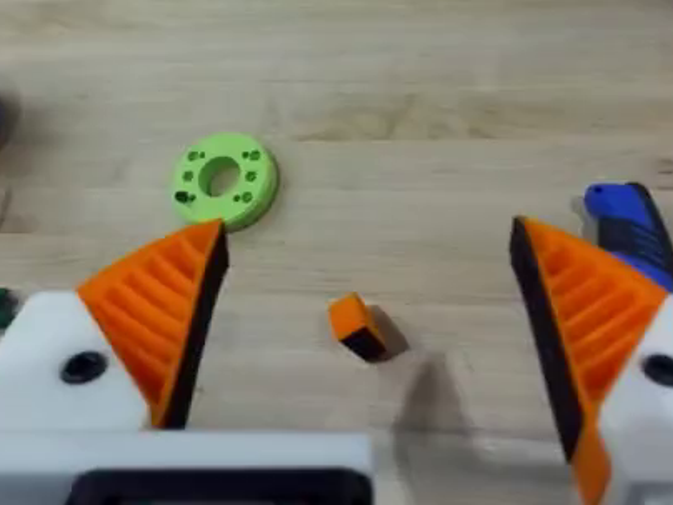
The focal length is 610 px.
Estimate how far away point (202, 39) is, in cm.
60.6
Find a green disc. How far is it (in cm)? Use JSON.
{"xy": [227, 157], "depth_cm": 51.8}
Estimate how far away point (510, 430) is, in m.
0.41
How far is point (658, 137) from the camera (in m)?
0.47
